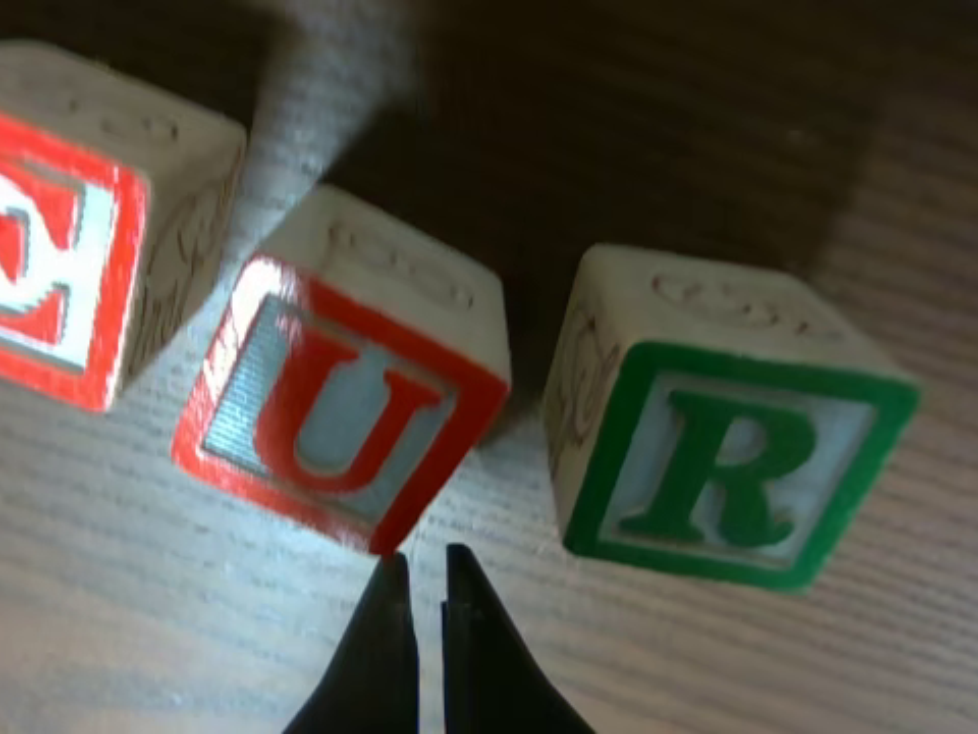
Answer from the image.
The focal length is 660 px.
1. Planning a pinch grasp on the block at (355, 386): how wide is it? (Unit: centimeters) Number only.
3.0
